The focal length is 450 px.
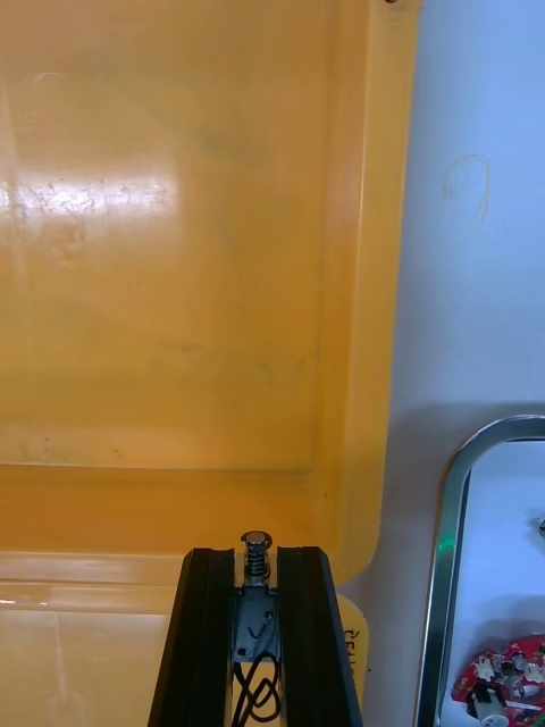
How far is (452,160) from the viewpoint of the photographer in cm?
20.9

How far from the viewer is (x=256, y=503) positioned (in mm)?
222

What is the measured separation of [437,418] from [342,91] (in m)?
0.168

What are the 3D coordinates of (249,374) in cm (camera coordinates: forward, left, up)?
(23.4, 0.6, -1.1)

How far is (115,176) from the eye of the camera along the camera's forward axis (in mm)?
212

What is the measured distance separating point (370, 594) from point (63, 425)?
20.5 centimetres

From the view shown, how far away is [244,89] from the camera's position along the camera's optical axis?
7.96 inches

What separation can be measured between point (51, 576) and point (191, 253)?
0.157 metres

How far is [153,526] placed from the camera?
0.203m

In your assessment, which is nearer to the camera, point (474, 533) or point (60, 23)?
point (60, 23)

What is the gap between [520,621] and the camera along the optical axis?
264 millimetres

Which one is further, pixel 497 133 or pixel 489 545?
pixel 489 545

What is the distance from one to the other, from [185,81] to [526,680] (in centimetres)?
37.6

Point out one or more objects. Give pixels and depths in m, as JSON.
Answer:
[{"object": "yellow bin", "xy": [170, 284], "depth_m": 0.224}]

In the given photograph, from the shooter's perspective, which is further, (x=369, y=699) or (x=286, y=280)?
(x=369, y=699)

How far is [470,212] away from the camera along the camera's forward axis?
0.703 ft

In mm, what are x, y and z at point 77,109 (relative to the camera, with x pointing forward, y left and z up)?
(205, 85, 113)

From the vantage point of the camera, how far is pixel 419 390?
0.774 ft
